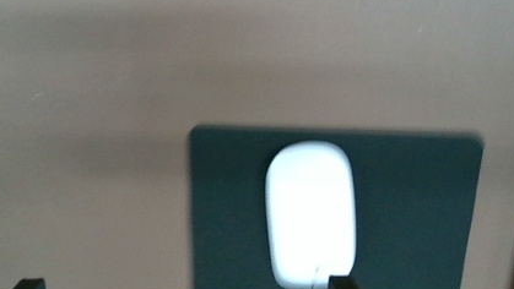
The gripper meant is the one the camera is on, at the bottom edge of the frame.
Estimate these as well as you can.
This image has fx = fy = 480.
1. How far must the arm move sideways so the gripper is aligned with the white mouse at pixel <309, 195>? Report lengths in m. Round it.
0.07 right
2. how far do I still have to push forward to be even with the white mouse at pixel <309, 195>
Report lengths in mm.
167
